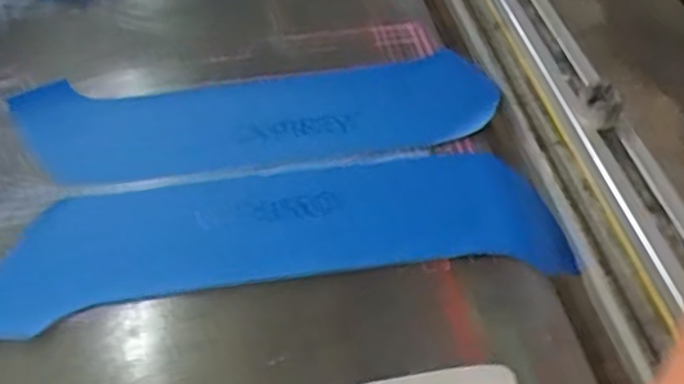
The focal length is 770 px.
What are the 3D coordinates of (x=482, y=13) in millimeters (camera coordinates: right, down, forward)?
(152, -193, 838)

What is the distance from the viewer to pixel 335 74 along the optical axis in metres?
0.78

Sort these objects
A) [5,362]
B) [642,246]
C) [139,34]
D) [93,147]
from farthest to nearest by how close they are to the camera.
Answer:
[139,34]
[93,147]
[642,246]
[5,362]

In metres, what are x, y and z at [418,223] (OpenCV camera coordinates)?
(0.064, 0.026, 0.648)

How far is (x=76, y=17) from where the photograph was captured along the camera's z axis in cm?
82.6

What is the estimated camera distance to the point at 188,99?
2.415 feet

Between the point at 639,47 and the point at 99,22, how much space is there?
180.3cm

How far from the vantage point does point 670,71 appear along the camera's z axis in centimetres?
224.4

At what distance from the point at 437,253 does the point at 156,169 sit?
0.26 meters

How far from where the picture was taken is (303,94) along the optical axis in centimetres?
74.6

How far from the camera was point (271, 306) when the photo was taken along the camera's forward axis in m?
0.58

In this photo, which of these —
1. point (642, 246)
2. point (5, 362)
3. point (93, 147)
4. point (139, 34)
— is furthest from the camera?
point (139, 34)

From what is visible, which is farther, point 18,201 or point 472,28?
point 472,28

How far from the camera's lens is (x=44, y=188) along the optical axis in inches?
25.99

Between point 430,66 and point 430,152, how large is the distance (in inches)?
4.11

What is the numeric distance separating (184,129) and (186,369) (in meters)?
0.24

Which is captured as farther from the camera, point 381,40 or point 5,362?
point 381,40

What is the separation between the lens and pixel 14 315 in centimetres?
57.0

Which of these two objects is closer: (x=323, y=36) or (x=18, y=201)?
(x=18, y=201)

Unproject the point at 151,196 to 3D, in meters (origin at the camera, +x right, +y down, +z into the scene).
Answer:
(-0.163, 0.004, 0.660)

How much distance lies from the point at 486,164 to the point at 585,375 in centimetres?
22.4

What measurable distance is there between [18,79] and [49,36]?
0.08 meters

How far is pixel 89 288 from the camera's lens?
593 mm
